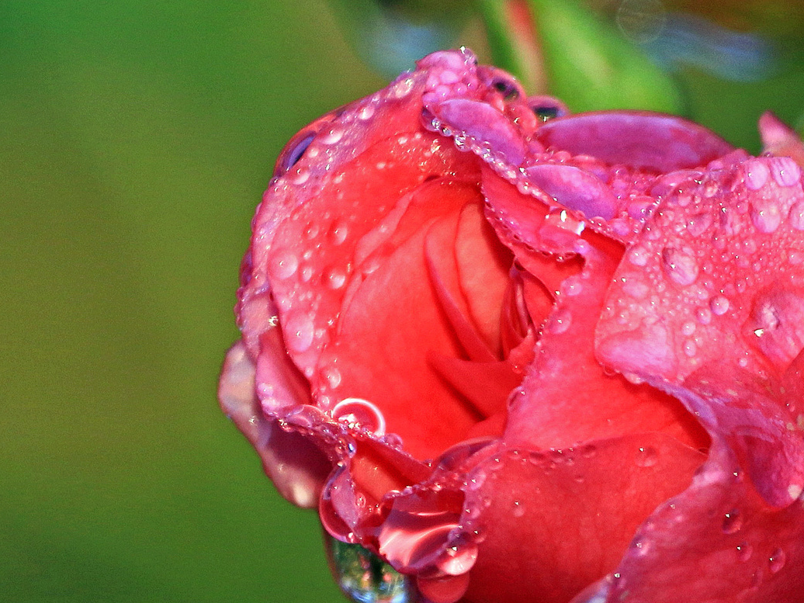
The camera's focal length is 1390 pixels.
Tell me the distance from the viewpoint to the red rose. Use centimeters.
8

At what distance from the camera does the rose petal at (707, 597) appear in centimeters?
8

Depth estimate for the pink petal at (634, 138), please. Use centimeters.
10

